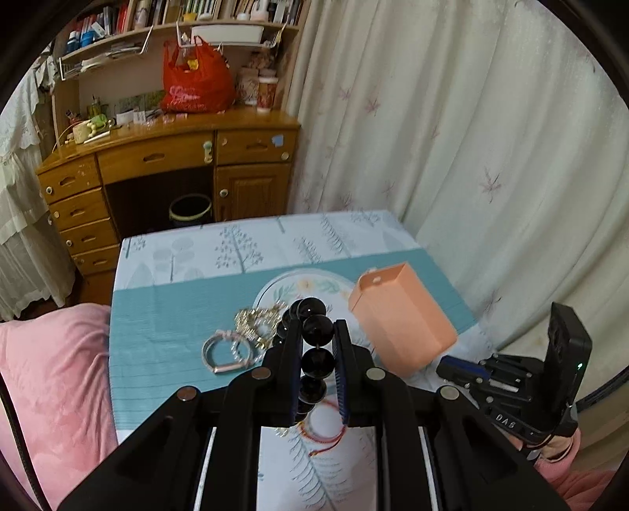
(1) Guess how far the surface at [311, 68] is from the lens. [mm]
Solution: approx. 715 mm
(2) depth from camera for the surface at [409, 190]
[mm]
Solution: approx. 593 mm
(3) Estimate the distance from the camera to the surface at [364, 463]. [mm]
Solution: approx. 229 mm
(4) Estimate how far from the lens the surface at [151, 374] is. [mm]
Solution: approx. 248 mm
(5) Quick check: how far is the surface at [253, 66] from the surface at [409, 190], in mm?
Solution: approx. 1044 mm
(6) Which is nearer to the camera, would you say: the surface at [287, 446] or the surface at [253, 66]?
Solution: the surface at [287, 446]
